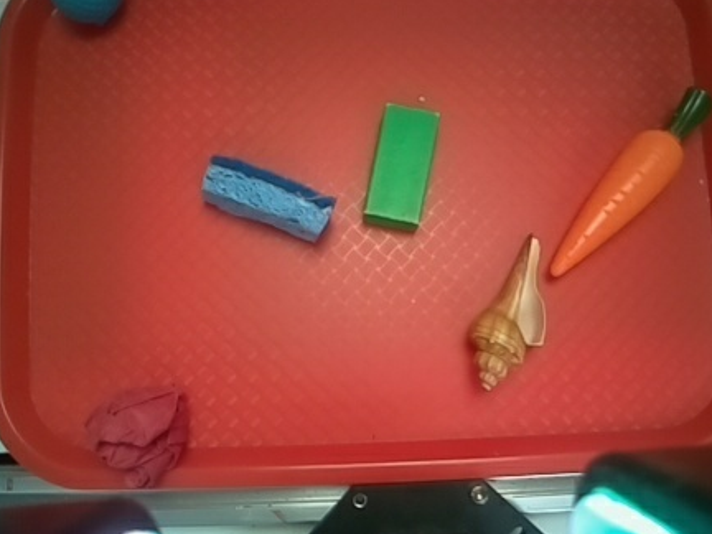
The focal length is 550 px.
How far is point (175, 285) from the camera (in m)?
0.295
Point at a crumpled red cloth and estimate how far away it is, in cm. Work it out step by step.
Position in the image: (139, 430)
Opposite edges: (107, 465), (182, 394)
Apparent size = √((182 - 107)² + (465 - 394)²) = 103 px
True size ≈ 5.0 cm
Distance = focal length · true size / apparent size = 550 · 5.0 / 103 = 26.7 cm
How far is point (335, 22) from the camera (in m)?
0.306
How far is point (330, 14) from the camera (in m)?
0.306
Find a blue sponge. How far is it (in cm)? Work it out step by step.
Position in the image: (267, 198)
Opposite edges: (205, 176), (329, 222)
Apparent size = √((329 - 205)² + (222 - 176)²) = 132 px
True size ≈ 6.9 cm
Distance = focal length · true size / apparent size = 550 · 6.9 / 132 = 28.8 cm
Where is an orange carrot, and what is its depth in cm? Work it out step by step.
Position in the image: (632, 198)
Opposite edges: (553, 275), (708, 94)
Apparent size = √((708 - 553)² + (275 - 94)²) = 238 px
True size ≈ 13.3 cm
Distance = focal length · true size / apparent size = 550 · 13.3 / 238 = 30.7 cm
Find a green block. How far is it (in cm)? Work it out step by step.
Position in the image: (402, 165)
Opposite edges: (390, 226), (414, 108)
Apparent size = √((414 - 390)² + (226 - 108)²) = 120 px
True size ≈ 6.5 cm
Distance = focal length · true size / apparent size = 550 · 6.5 / 120 = 29.8 cm
